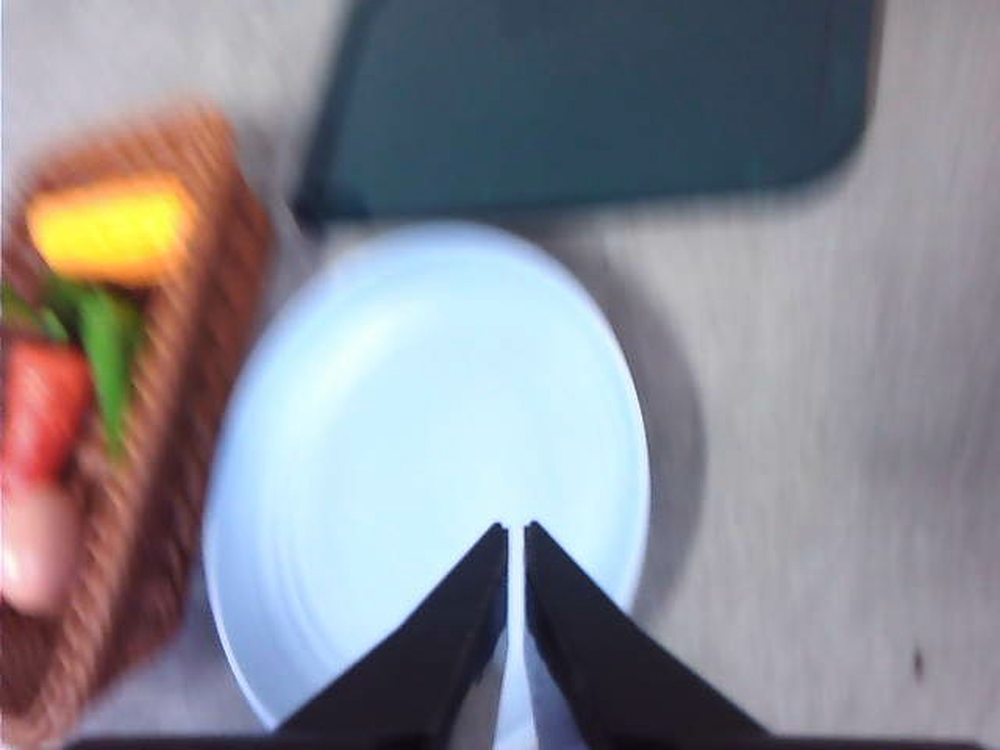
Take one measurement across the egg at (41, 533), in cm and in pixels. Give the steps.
Actual span ≈ 6.6 cm
Edges: (41, 486), (41, 614)
Apparent span = 614 - 486 = 128 px
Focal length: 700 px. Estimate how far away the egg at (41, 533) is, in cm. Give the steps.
Distance = focal length · actual span / apparent span = 700 · 6.6 / 128 = 36.1 cm
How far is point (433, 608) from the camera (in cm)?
9.0
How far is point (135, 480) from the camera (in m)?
0.285
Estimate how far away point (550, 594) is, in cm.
9.5
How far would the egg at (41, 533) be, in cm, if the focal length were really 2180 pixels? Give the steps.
Distance = focal length · actual span / apparent span = 2180 · 6.6 / 128 = 112.4 cm
